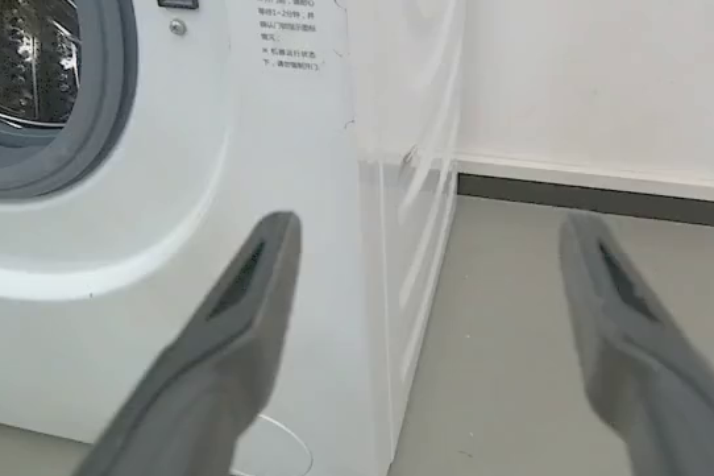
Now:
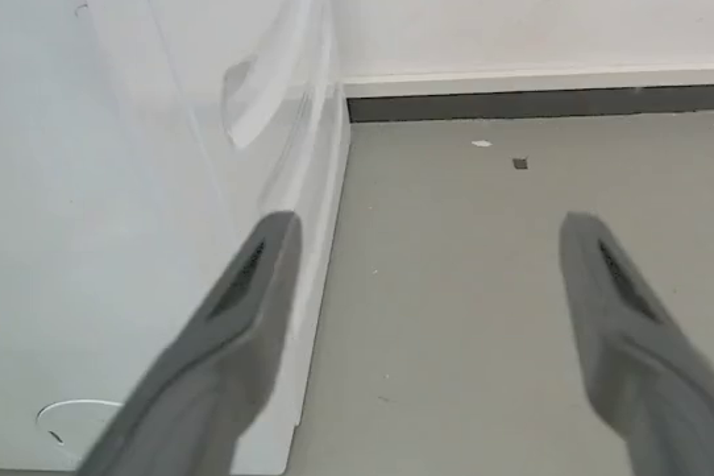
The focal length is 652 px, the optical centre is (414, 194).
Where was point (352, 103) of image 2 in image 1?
[461, 178]
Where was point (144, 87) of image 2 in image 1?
[366, 177]
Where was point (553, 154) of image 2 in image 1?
[642, 254]
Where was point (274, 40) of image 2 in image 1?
[428, 129]
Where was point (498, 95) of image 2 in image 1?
[597, 191]
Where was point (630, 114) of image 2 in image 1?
out of view
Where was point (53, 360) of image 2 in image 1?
hidden
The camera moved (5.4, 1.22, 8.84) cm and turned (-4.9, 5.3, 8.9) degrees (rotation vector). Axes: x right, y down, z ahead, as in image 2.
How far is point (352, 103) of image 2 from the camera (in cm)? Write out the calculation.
Same point in image 1: (461, 178)
Lens distortion: small
With the camera's turn undone = (461, 178) rotated by (4.9, -5.3, -8.9) degrees = (394, 120)
Shift in x = 394 − 352 = 42 px
Pixels from centre = 394 − 414 = -20 px
Depth = (focal length × move right − pixels from centre × move ahead) ÷ shift = (652 × 5.4 − (-20) × 8.84) ÷ 42 = (3520.8 − (-176.8)) ÷ 42 = 3697.6 ÷ 42 = 88.0 cm
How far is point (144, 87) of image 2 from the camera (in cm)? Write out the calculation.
Same point in image 1: (366, 177)
Lens distortion: small
With the camera's turn undone = (366, 177) rotated by (4.9, -5.3, -8.9) degrees = (298, 133)
Shift in x = 298 − 144 = 154 px
Pixels from centre = 298 − 414 = -116 px
Depth = (focal length × move right − pixels from centre × move ahead) ÷ shift = (652 × 5.4 − (-116) × 8.84) ÷ 154 = (3520.8 − (-1025.44)) ÷ 154 = 4546.24 ÷ 154 = 29.5 cm
